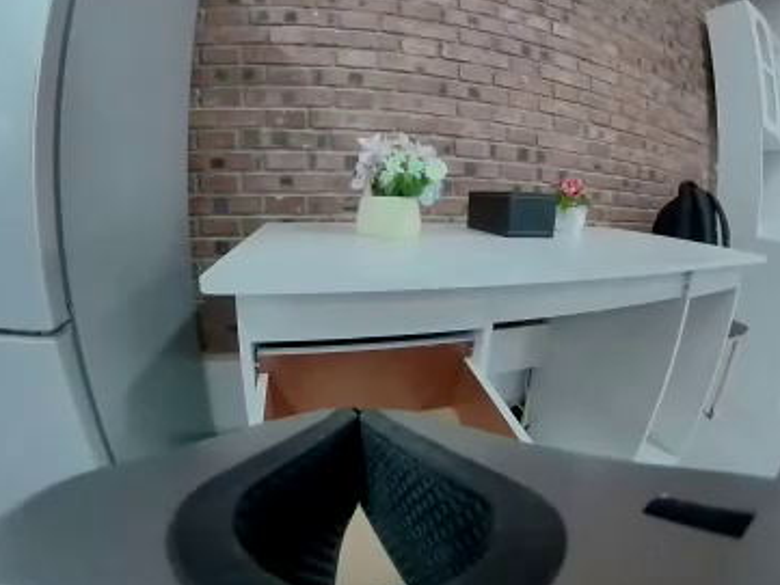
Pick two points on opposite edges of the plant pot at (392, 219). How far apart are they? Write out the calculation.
Real span ≈ 11.9 cm
Edges: (357, 215), (419, 219)
Span in pixels = √((419 - 357)² + (219 - 215)²) = 62 px
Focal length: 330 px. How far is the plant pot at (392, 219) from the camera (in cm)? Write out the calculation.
Depth = focal length · real span / span in pixels = 330 · 11.9 / 62 = 63.3 cm
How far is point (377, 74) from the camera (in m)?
0.858
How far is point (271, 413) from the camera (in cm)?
36.5
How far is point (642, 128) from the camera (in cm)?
108.5
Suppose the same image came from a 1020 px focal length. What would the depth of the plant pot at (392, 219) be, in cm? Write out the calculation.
Depth = focal length · real span / span in pixels = 1020 · 11.9 / 62 = 195.8 cm
